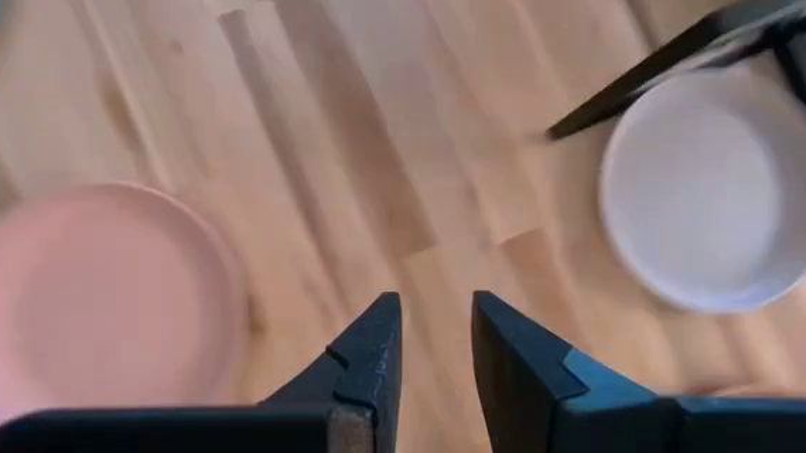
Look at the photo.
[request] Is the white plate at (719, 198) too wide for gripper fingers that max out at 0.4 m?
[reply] no
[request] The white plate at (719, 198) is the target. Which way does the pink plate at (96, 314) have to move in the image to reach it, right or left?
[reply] right
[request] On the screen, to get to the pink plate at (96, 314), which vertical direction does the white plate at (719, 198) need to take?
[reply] down
